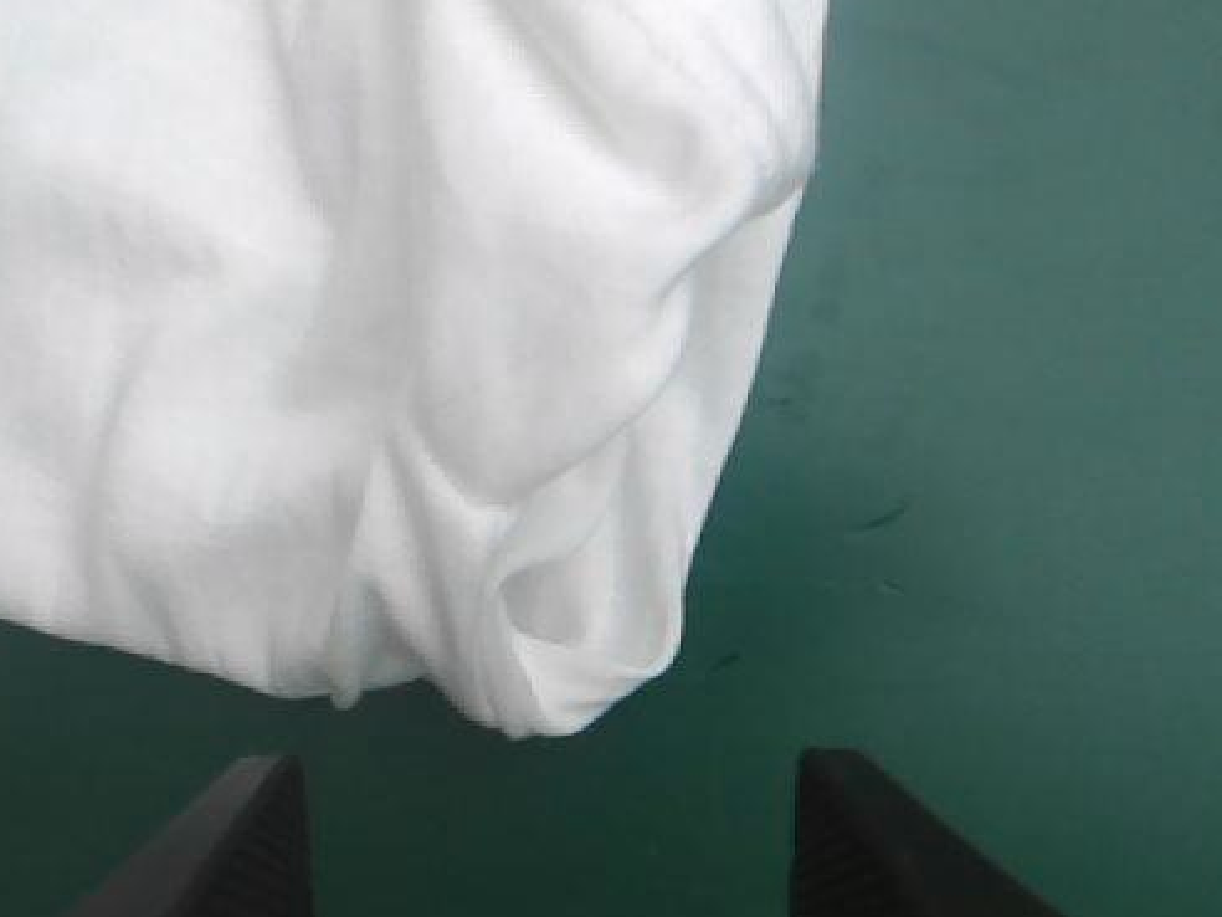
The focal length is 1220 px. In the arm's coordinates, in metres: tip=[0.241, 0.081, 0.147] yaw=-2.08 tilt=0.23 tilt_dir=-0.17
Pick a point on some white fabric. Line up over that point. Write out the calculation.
White fabric: pixel (286, 339)
Spot straight below the gripper: (562, 685)
Error right in the image ≈ -0.043 m
Error up in the image ≈ 0.048 m
Image right, in the arm's axes = (cos(yaw), sin(yaw)) = (cos(-2.08), sin(-2.08)) = (-0.487, -0.873)
Image up, in the arm's axes = (-sin(yaw), cos(yaw)) = (0.873, -0.487)
Move = error right * image right + error up * image up = -0.043 * (-0.487, -0.873) + 0.048 * (0.873, -0.487) = (0.063, 0.014) m
Goal = tip + move = (0.241, 0.081) + (0.063, 0.014) = (0.304, 0.095) m
Length of the move = sqrt(0.063^2 + 0.014^2) = 0.065 m
Lined up before the move (within 0.02 m)? 0.065 >= 0.02, so no
